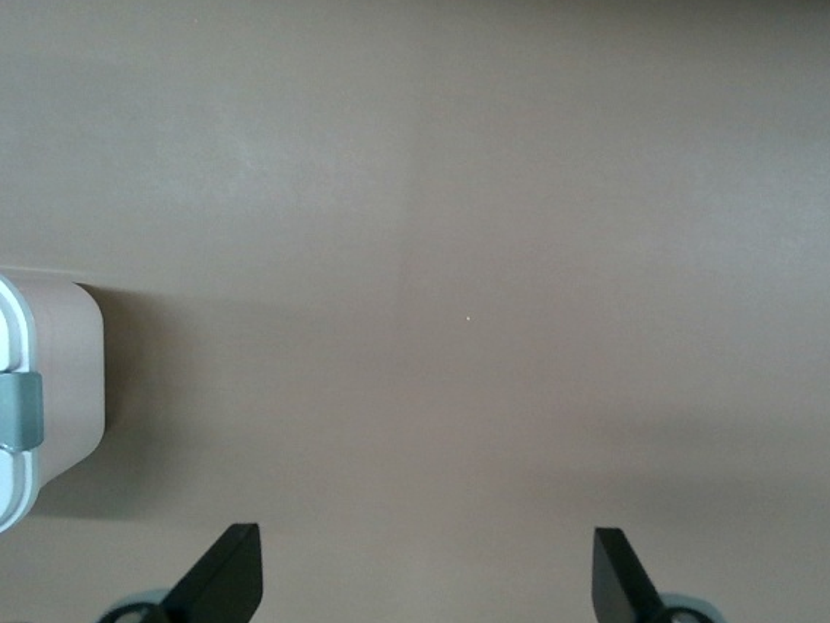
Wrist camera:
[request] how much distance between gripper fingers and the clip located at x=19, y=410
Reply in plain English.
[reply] The clip located at x=19, y=410 sits 43.4 centimeters from the gripper's fingertips.
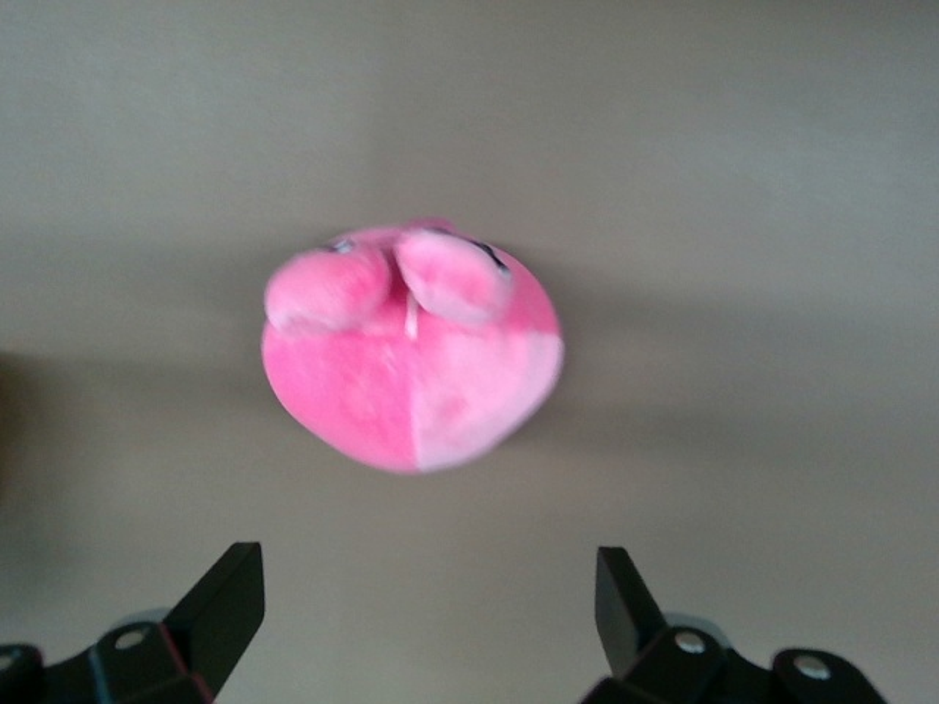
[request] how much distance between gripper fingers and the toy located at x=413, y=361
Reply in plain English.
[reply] The toy located at x=413, y=361 sits 14.5 centimeters from the gripper's fingertips.
